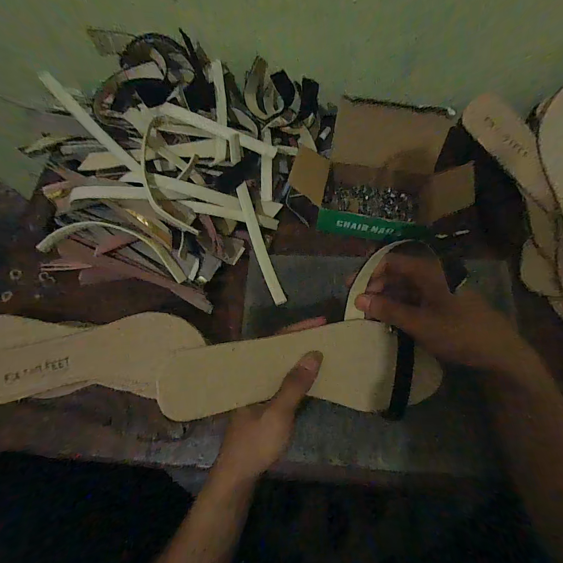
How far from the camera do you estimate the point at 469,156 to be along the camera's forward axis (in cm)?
36.7

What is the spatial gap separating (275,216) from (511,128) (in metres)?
0.30

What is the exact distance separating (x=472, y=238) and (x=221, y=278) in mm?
299

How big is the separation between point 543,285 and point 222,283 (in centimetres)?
35.9

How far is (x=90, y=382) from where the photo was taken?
325mm

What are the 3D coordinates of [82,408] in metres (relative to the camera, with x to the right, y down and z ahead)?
(-0.208, 0.133, 0.316)

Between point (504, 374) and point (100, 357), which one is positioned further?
point (100, 357)

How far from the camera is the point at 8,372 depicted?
0.978ft

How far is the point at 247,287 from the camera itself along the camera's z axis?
0.34 metres

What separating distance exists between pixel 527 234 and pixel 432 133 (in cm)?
16.3

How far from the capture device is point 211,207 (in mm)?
342

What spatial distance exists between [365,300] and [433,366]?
0.08 meters

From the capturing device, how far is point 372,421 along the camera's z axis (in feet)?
0.98

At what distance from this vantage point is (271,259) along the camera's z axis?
1.152 ft

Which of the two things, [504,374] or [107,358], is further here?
[107,358]

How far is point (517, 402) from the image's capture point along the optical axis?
0.27m

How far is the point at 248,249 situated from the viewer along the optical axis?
1.138 feet

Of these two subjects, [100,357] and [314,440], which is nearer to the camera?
[314,440]

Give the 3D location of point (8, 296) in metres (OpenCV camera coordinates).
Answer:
(-0.328, 0.017, 0.363)

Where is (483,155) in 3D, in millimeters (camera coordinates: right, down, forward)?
(241, -151, 360)

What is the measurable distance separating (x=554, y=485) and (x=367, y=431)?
14.7cm
